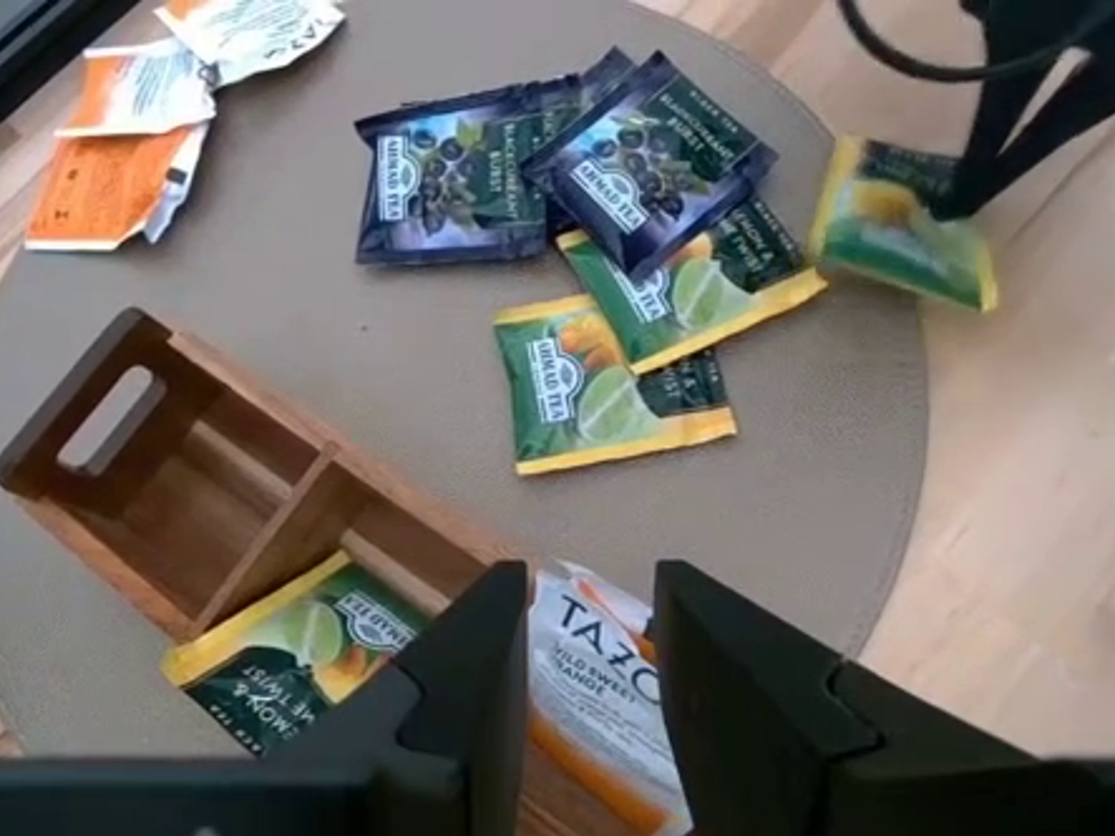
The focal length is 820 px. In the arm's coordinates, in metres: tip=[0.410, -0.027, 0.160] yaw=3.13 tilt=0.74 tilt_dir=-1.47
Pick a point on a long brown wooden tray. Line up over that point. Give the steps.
Long brown wooden tray: at (240, 593)
Spot straight below the gripper: (605, 687)
Error right in the image ≈ -0.108 m
Error up in the image ≈ 0.033 m
Image right, in the arm's axes = (cos(yaw), sin(yaw)) = (cos(3.13), sin(3.13)) = (-1.000, 0.012)
Image up, in the arm's axes = (-sin(yaw), cos(yaw)) = (-0.012, -1.000)
Move = error right × image right + error up × image up = -0.108 × (-1.000, 0.012) + 0.033 × (-0.012, -1.000) = (0.108, -0.034) m
Target = tip + move = (0.410, -0.027) + (0.108, -0.034) = (0.518, -0.061) m
Distance to move = √(0.108² + (-0.034)²) = 0.113 m
Already lined up (within 0.02 m)? 0.113 ≥ 0.02, so no
